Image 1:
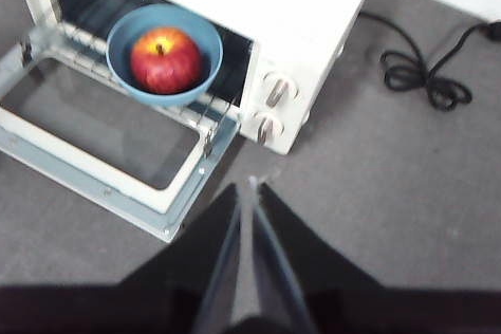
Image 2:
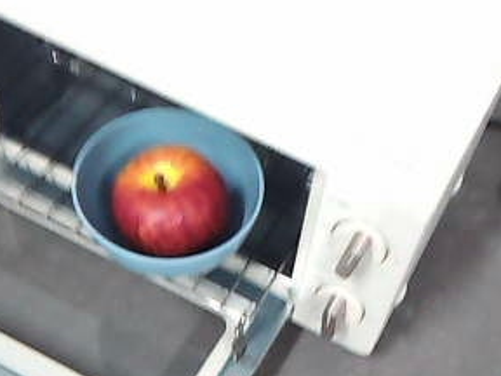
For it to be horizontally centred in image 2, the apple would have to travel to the right.
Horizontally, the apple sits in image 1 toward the left.
